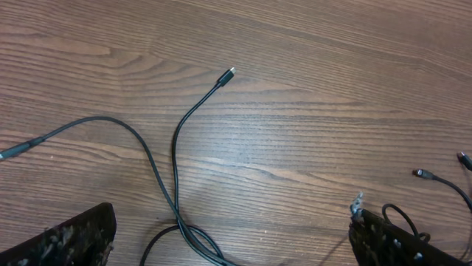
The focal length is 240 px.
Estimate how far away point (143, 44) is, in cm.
31.7
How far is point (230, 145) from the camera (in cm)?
32.0
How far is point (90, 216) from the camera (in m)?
0.080
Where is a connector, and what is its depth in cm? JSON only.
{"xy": [225, 77], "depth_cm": 33.2}
